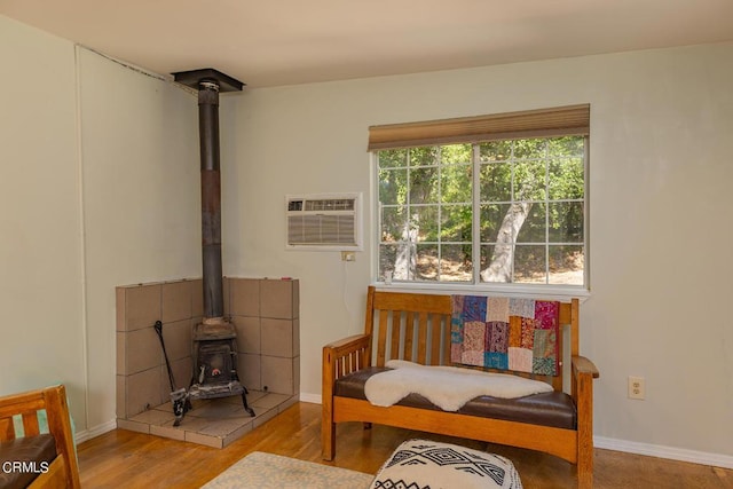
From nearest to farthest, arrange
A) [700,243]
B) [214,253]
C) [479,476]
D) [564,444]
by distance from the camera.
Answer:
[479,476] → [564,444] → [700,243] → [214,253]

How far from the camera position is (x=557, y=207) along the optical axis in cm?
303

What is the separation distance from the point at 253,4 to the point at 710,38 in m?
2.35

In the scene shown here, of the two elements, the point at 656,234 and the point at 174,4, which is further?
the point at 656,234

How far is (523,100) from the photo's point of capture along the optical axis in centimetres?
301

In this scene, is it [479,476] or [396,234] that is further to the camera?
[396,234]

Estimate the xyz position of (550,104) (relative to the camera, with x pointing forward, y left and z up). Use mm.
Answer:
(2959, -1098, 834)

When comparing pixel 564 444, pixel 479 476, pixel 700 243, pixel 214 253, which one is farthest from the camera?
pixel 214 253

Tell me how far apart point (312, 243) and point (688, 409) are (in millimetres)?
2472

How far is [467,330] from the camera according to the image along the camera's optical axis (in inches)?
114

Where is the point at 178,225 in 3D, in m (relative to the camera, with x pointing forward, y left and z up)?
(3.52, 1.34, 0.14)

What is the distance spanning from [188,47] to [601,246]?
262cm

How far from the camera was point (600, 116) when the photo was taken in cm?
286

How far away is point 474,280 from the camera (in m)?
3.18

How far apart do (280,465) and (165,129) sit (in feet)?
7.60

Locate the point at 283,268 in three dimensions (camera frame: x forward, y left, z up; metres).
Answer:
(3.62, 0.61, -0.18)

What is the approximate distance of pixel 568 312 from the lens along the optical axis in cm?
274

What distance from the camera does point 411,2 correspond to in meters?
2.26

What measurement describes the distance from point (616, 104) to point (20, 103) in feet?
10.6

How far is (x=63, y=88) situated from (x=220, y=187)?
109cm

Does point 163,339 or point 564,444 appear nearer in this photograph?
point 564,444

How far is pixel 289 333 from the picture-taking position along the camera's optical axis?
354 centimetres

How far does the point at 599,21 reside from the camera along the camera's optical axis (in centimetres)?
242
